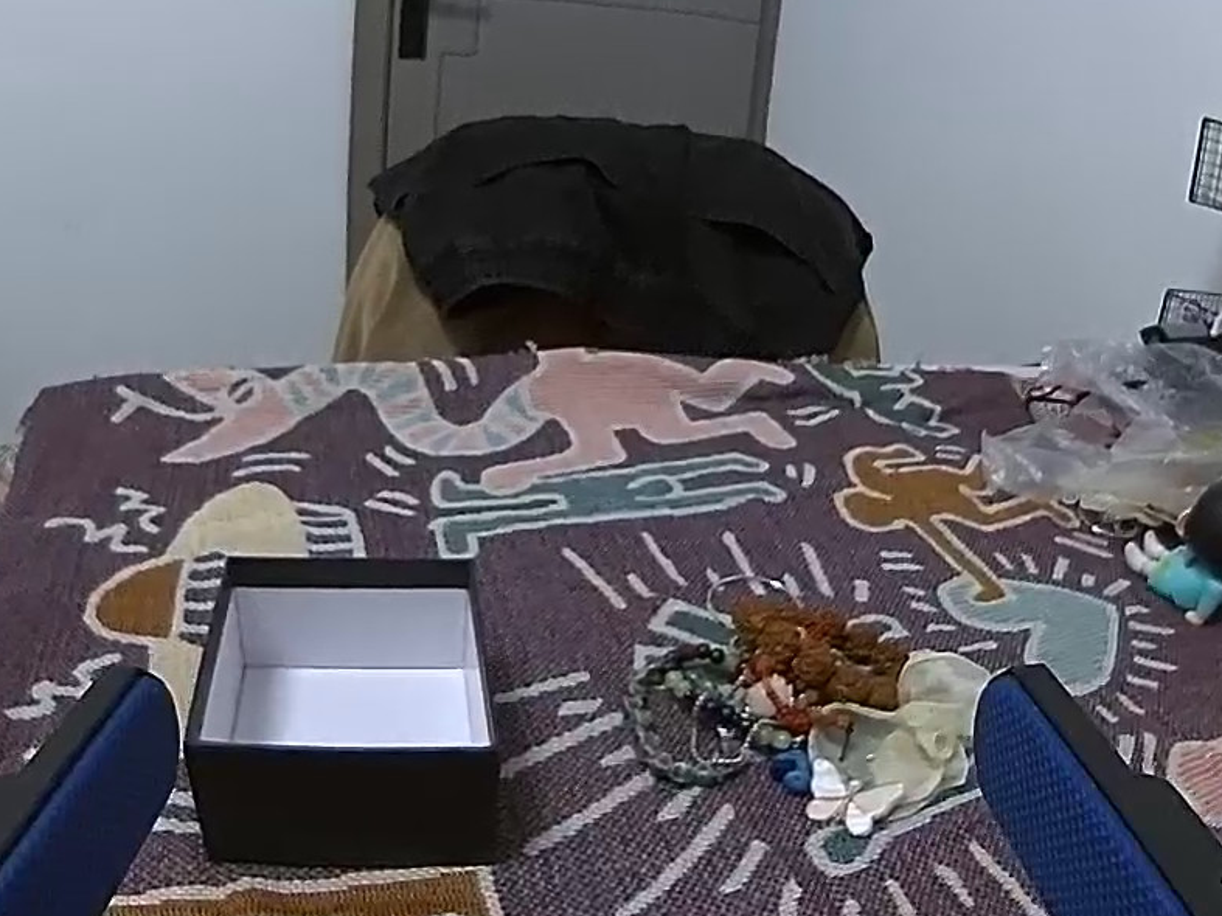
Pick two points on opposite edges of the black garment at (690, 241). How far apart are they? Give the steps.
Actual size ≈ 47.9 cm
Endpoints: (376, 207), (864, 260)
Size in the image = sqrt((864 - 376)^2 + (260 - 207)^2) = 491 px
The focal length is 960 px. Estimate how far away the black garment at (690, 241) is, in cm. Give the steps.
Depth = focal length * actual size / size in the image = 960 * 47.9 / 491 = 93.7 cm
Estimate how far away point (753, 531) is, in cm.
54.4
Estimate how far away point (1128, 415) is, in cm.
60.0
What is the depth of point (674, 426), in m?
0.670
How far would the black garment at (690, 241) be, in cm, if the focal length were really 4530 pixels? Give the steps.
Depth = focal length * actual size / size in the image = 4530 * 47.9 / 491 = 441.9 cm
